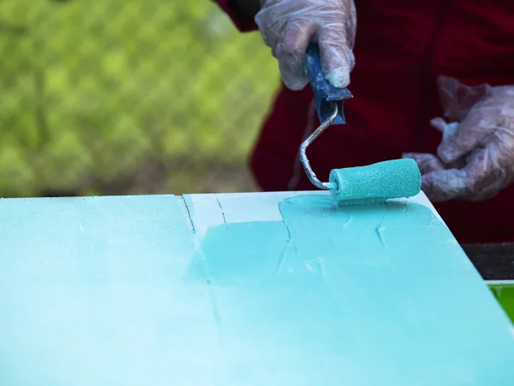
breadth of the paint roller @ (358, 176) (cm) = 12
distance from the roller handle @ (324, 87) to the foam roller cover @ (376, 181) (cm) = 14
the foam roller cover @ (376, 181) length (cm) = 10
